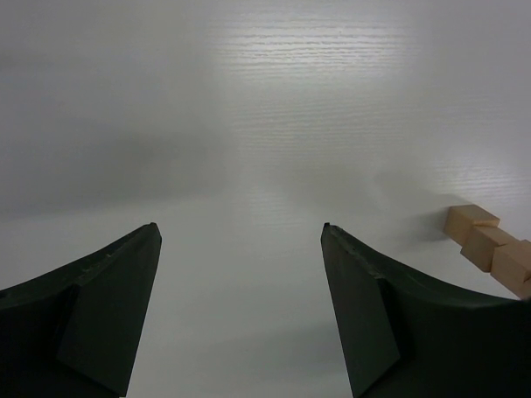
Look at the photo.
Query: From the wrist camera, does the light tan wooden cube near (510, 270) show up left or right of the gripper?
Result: right
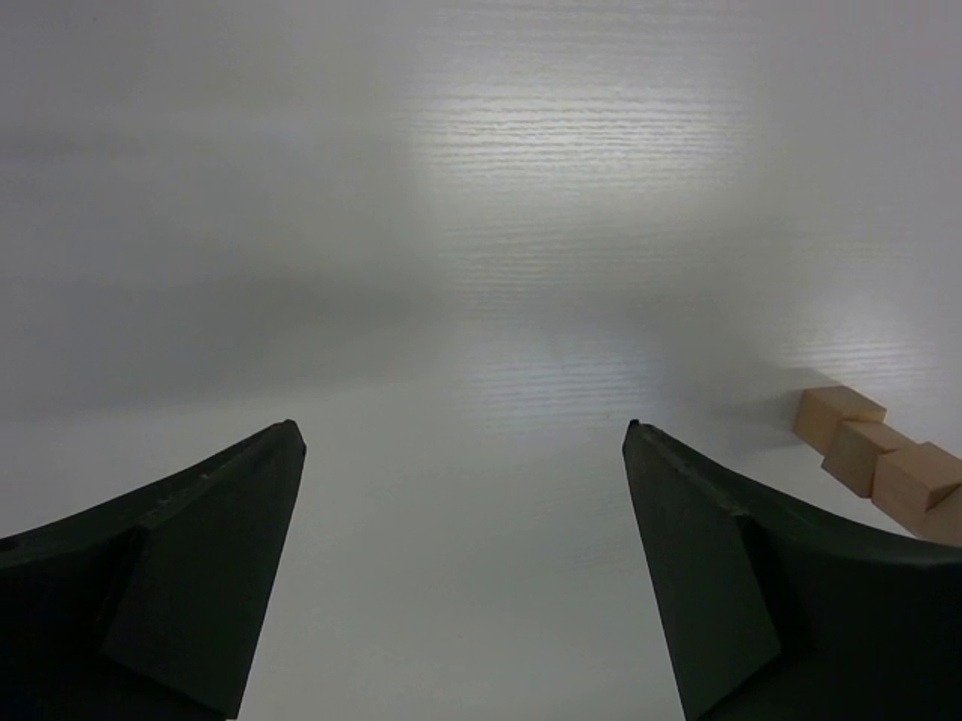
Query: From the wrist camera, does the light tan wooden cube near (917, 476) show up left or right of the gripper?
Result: right
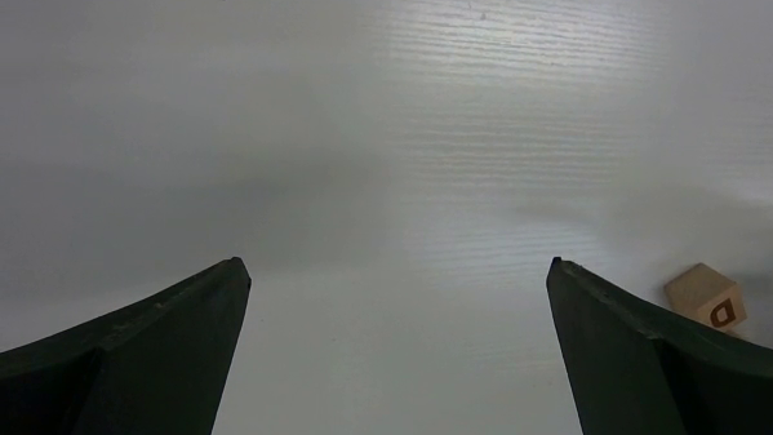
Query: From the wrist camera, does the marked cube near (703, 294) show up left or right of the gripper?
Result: right
